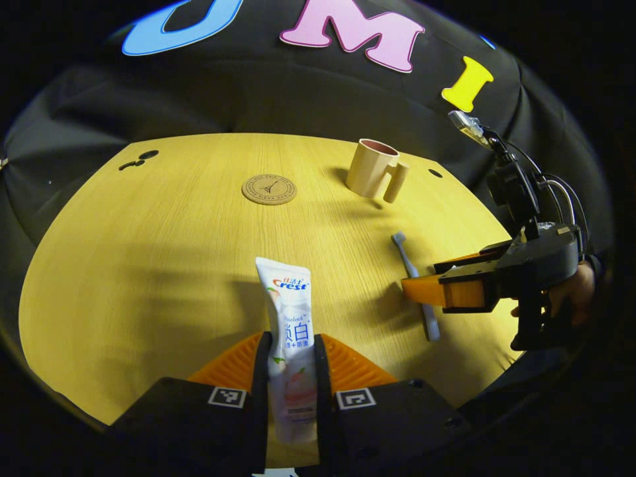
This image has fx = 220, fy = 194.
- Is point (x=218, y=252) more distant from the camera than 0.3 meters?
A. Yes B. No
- B
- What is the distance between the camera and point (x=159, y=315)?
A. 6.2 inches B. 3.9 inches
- A
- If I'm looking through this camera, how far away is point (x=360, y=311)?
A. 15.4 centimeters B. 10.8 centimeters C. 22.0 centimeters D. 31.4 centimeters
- C
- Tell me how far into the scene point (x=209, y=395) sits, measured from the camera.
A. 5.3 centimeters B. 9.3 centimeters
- A
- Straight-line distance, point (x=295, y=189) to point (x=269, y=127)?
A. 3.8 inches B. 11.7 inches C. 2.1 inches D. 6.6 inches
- B
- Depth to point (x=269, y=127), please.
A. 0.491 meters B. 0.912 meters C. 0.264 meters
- A
